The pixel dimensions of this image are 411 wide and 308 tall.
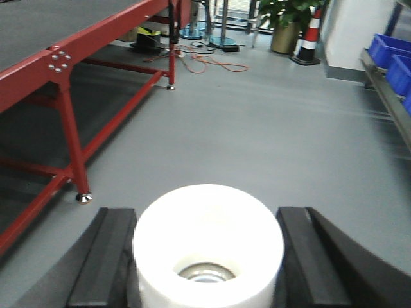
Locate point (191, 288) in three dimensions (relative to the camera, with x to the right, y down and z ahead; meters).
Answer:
(-0.004, 0.039, 0.085)

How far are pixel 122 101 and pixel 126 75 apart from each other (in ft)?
1.51

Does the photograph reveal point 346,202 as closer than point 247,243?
No

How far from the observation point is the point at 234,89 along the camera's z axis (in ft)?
8.89

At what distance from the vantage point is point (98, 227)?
10.9 centimetres

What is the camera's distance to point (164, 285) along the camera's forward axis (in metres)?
0.09

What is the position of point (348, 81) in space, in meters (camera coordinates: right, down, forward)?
(1.319, -0.570, 2.949)

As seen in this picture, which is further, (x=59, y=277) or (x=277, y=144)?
(x=277, y=144)

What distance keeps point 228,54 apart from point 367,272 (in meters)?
3.45

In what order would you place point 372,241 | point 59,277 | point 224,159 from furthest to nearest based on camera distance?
point 224,159, point 372,241, point 59,277

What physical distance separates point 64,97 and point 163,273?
1.32 meters

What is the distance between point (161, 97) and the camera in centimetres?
252.8

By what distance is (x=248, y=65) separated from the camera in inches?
124.54

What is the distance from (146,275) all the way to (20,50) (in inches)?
50.94

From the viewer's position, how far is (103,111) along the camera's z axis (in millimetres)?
2288

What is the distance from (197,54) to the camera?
10.871 feet

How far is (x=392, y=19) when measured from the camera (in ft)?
8.35
